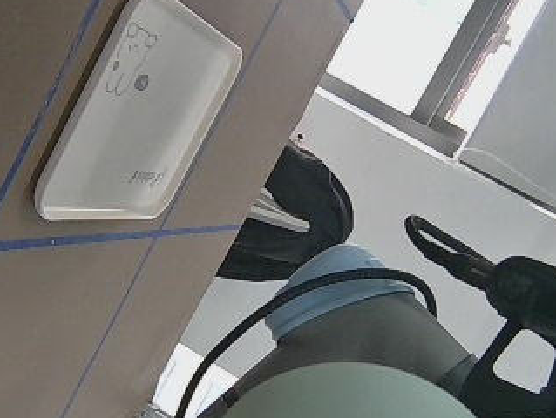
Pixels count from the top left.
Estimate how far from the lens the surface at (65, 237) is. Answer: 79.8 cm
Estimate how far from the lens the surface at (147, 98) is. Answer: 80.0 cm
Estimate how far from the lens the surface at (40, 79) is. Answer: 61.8 cm
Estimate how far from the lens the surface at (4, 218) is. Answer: 67.6 cm
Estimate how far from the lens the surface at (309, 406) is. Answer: 15.9 cm
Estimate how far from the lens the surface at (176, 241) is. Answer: 113.2 cm
